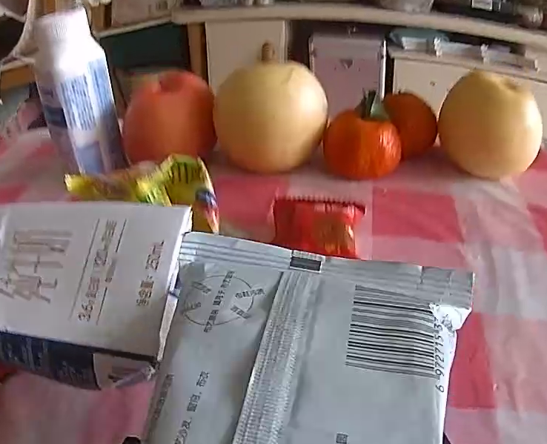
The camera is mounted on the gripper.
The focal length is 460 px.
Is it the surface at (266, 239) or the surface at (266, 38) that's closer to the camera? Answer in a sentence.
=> Between the surface at (266, 239) and the surface at (266, 38), the one closer to the camera is the surface at (266, 239).
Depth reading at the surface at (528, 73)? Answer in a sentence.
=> The surface at (528, 73) has a depth from the camera of 1163 mm.
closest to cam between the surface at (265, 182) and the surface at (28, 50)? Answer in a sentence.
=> Between the surface at (265, 182) and the surface at (28, 50), the one that comes first in depth is the surface at (265, 182).
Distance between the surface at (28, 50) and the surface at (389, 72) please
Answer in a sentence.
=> From the surface at (28, 50) to the surface at (389, 72) it is 1074 mm.
